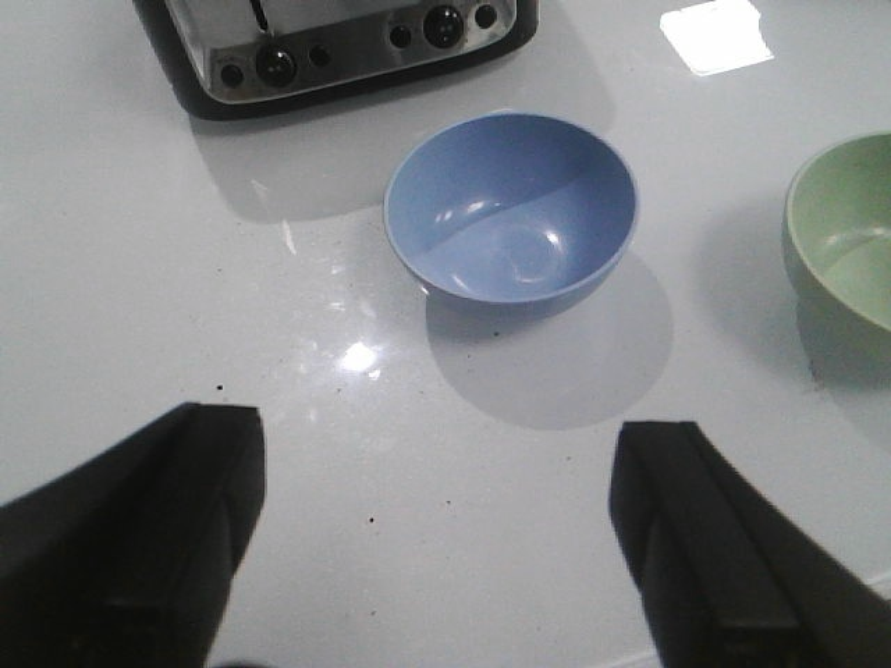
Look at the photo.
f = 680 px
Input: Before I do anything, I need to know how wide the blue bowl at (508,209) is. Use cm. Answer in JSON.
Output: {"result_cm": 13.2}
